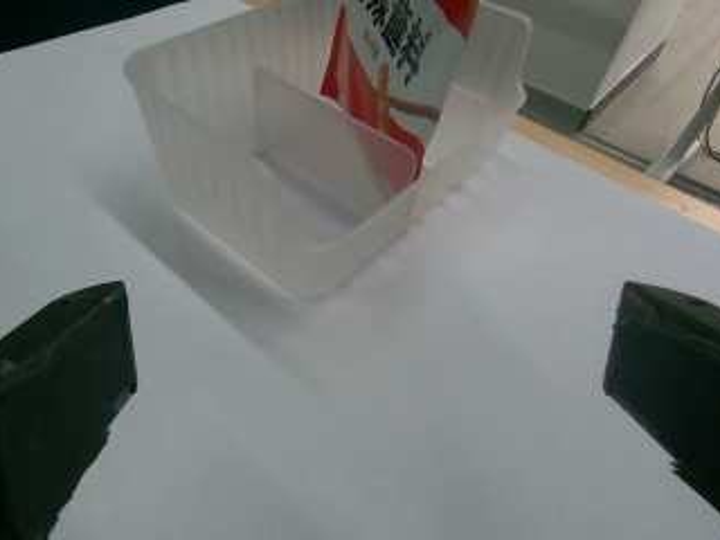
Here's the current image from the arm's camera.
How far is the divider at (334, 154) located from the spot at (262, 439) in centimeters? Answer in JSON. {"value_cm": 17}
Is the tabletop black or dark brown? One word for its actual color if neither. White
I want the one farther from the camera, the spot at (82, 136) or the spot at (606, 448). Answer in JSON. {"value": "spot at (82, 136)"}
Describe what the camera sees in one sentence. A translucent plastic bin holding a red and white packet sits on a white tabletop, with two dark gripper fingers at the left and right edges.
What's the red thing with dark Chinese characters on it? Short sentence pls It's a packet of what looks like a food product.
